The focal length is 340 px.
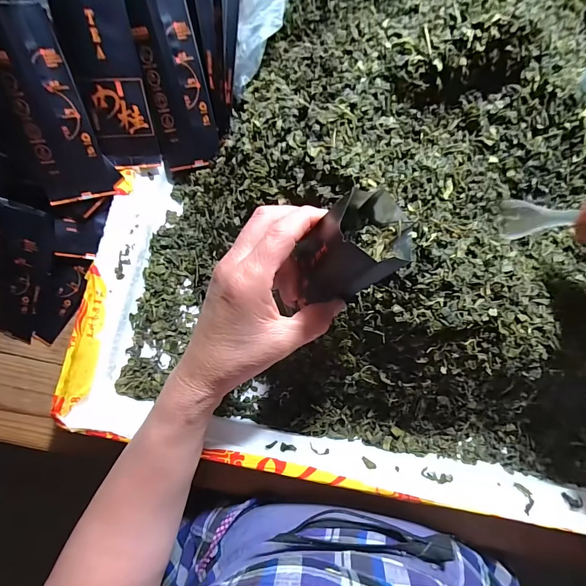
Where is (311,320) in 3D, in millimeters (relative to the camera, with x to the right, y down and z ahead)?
(13, 20, 232)

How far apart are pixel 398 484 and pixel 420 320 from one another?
0.143m

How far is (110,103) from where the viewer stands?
1.057ft

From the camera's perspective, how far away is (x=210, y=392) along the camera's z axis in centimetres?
22.7

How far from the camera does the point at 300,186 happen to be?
26.9cm

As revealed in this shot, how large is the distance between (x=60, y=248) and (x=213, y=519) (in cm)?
30.2

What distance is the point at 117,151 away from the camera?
0.342m

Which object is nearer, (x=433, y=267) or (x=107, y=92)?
(x=433, y=267)

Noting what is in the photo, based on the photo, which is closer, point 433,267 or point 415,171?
point 433,267

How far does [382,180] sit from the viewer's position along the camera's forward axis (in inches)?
10.25

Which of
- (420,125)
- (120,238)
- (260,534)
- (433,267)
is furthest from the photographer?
(120,238)

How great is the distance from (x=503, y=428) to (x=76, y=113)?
46.0 cm

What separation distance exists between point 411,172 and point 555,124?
0.152 metres

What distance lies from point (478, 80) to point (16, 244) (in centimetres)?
42.5

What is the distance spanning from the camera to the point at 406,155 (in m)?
0.281

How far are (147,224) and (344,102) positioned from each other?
210 mm

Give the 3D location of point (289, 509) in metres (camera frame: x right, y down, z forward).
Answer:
(-0.003, 0.193, 0.284)

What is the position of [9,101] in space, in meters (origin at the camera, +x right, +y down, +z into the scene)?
(-0.219, -0.144, 0.290)

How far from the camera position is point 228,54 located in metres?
0.344

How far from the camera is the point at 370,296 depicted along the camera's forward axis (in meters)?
0.260

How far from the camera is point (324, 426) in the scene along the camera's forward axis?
297mm

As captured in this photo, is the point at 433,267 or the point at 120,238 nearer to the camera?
the point at 433,267

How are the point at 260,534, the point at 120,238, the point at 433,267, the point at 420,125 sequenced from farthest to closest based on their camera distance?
the point at 120,238
the point at 420,125
the point at 260,534
the point at 433,267
